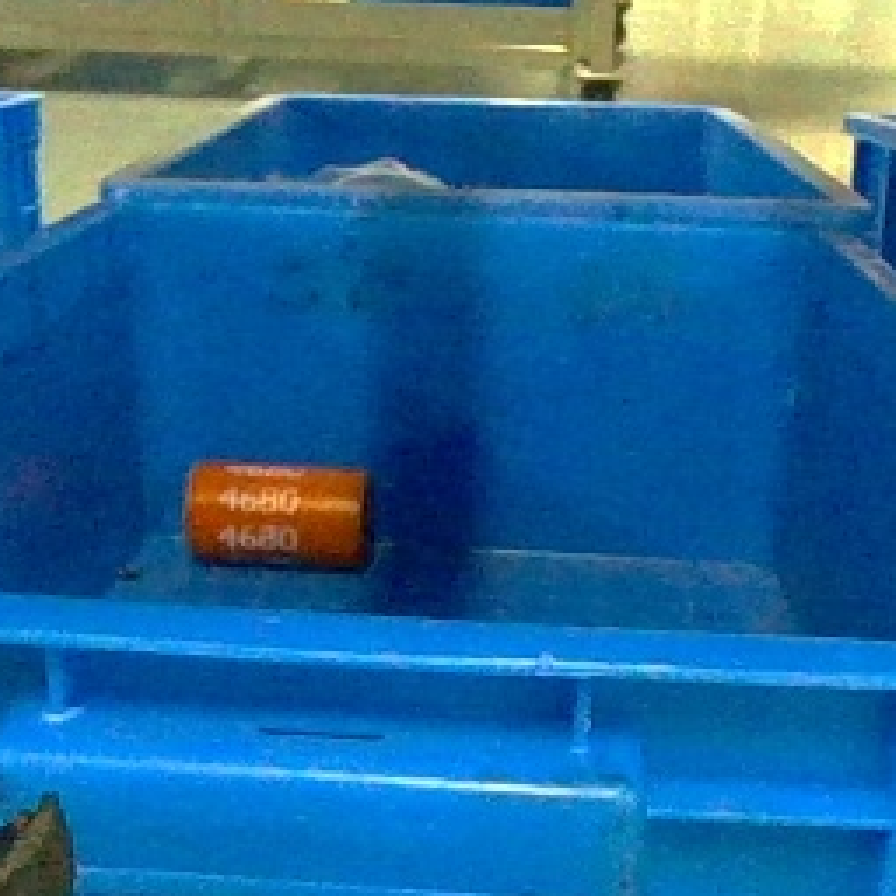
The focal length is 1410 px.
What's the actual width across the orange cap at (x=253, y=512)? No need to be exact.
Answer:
4 centimetres
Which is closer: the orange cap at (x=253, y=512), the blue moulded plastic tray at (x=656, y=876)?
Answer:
The blue moulded plastic tray
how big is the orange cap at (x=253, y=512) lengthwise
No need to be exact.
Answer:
8 centimetres
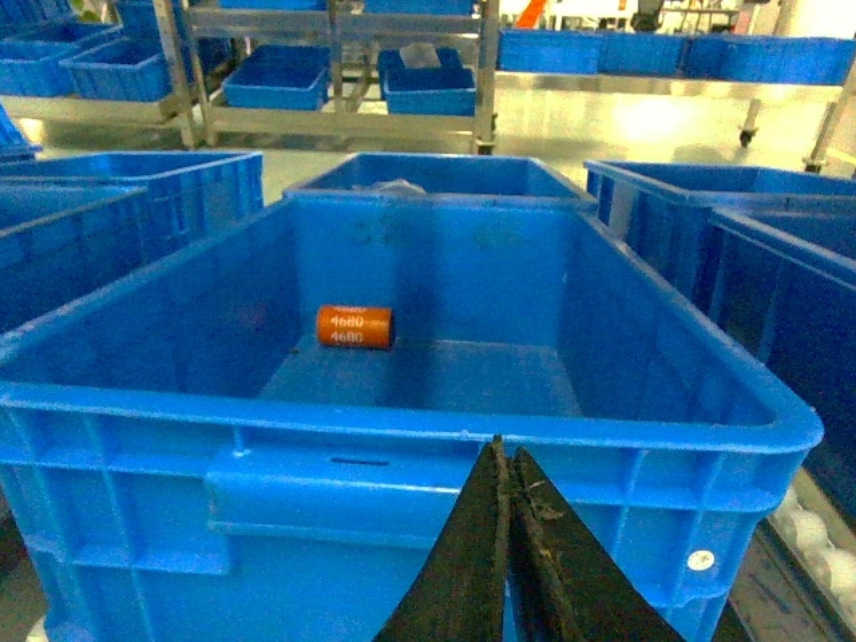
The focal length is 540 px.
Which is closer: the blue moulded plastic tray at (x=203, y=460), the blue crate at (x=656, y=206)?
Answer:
The blue moulded plastic tray
